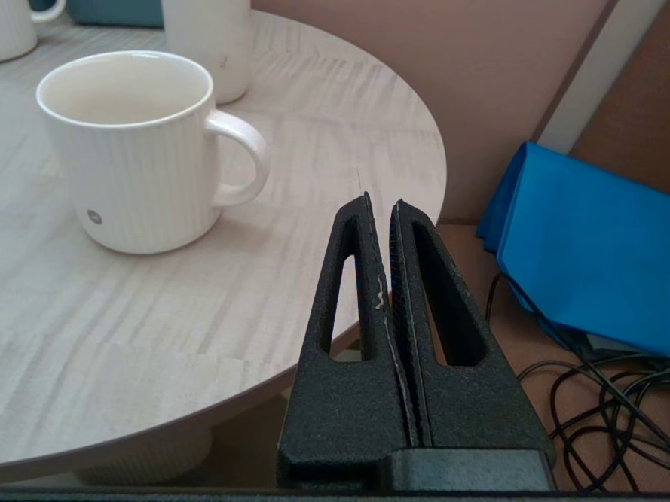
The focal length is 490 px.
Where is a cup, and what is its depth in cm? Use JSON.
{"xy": [136, 153], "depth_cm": 22.9}
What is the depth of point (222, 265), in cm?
26.8
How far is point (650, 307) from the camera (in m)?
0.56
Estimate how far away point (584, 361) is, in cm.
53.9
